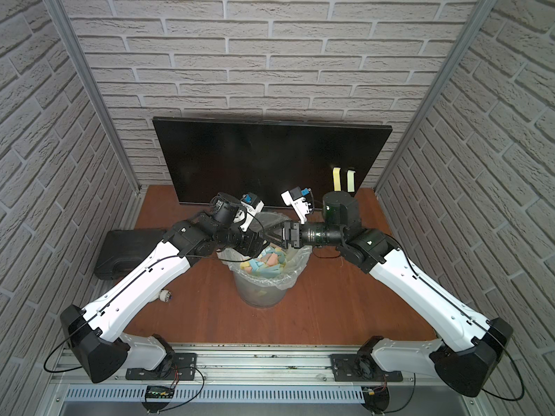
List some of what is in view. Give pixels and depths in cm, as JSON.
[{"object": "small green circuit board", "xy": [152, 391], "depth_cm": 73.4}, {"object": "white ventilation grille", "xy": [127, 394], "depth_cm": 71.5}]
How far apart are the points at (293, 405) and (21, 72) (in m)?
1.10
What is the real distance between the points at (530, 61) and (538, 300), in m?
0.56
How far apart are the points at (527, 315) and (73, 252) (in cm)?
124.4
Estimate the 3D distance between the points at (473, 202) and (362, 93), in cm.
49.6
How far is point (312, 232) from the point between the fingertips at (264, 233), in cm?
12.8
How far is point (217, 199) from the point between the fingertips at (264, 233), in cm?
18.4
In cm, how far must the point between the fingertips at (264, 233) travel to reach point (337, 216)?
19.6
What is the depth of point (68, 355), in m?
0.79
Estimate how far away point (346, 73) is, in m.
0.86
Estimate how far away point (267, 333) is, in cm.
82.1
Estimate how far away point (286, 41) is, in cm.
78.2
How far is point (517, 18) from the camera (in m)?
0.63
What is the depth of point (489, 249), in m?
0.69
